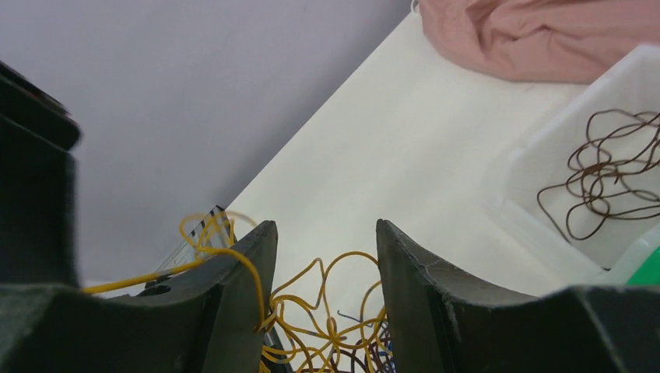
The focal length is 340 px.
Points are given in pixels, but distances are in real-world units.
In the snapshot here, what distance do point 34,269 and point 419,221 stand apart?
0.370 m

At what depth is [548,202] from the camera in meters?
0.324

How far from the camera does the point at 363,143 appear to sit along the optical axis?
21.15 inches

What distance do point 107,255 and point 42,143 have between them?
651mm

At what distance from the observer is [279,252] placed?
0.518 metres

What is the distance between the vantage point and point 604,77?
27.9cm

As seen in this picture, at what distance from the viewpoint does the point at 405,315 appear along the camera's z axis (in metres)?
0.091

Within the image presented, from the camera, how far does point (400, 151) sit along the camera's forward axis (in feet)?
1.578

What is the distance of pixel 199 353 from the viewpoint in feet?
0.204

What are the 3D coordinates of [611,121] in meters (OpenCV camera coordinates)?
(0.255, -0.060, 0.301)

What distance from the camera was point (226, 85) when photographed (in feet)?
1.994

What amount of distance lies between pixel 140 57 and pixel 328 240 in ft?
1.353

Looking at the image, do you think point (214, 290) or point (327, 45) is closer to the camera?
point (214, 290)

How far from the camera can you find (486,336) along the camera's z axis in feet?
0.163

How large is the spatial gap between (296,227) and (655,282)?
40.7 cm

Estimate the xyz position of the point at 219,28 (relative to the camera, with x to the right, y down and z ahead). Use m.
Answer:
(-0.182, -0.268, 0.561)

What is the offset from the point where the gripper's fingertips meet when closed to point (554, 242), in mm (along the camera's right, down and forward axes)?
(184, 27, 119)

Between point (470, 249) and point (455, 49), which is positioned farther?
point (455, 49)

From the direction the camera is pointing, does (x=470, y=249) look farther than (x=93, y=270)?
No

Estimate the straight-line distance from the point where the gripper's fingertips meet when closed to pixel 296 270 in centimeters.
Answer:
34.8

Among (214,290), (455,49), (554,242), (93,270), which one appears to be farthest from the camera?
(93,270)

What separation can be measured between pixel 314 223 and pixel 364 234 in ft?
0.310

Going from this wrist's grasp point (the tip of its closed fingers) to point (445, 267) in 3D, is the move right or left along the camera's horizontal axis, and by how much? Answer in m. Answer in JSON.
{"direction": "right", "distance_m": 0.033}

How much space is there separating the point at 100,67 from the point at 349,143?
1.318 ft

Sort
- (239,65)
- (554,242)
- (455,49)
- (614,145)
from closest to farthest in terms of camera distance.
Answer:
(554,242) → (614,145) → (455,49) → (239,65)

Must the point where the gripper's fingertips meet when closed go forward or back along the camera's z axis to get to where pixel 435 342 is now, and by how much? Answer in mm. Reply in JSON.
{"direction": "back", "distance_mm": 84}

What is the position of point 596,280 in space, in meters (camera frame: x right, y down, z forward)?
(0.194, 0.068, 0.241)
